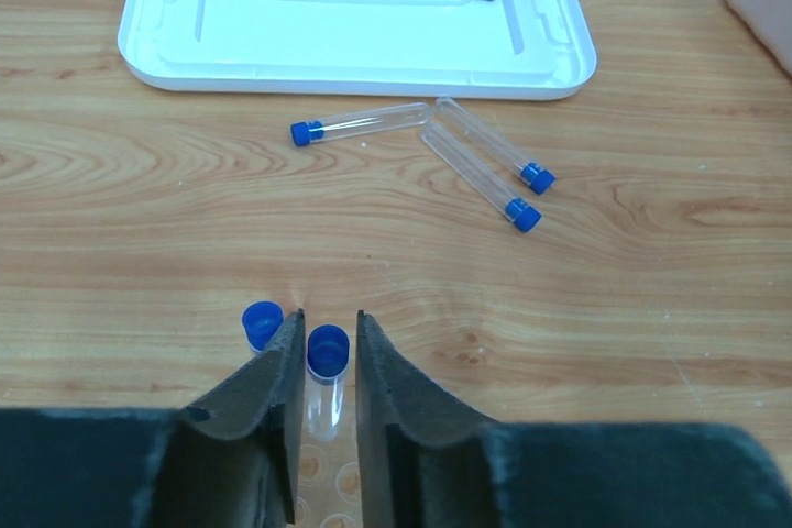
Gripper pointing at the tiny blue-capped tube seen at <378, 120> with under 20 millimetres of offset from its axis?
No.
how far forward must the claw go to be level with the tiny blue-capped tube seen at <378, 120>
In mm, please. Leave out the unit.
170
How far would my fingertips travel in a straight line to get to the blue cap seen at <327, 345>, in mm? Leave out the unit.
8
